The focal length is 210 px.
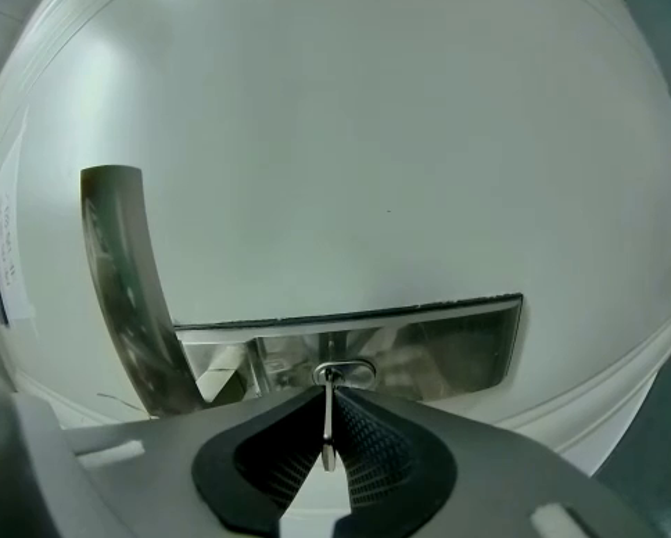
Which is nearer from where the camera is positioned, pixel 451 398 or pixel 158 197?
pixel 158 197

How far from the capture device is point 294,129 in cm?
9.9

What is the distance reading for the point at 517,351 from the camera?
0.125 metres

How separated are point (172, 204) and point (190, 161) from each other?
0.027 meters

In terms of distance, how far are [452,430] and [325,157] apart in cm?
13.3

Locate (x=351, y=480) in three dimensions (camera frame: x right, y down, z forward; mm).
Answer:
(8, 104, 74)

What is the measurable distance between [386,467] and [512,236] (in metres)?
0.146

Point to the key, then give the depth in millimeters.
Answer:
[327, 430], 88 millimeters

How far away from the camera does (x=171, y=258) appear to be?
4.32 inches

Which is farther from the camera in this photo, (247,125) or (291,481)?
(247,125)

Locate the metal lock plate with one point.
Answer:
[447,341]

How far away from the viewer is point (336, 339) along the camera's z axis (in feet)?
0.412

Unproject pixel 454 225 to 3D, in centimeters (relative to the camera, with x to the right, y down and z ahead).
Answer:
(6.7, -2.6, 11.1)

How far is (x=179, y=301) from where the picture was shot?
0.375ft

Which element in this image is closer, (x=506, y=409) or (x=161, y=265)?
(x=161, y=265)

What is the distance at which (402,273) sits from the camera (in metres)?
0.115

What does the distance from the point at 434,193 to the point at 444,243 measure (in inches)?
1.12

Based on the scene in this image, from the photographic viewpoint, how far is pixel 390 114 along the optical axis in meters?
0.098

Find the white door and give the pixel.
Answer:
(377, 122)

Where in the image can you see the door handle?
(121, 282)

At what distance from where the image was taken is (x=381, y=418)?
2.70 inches
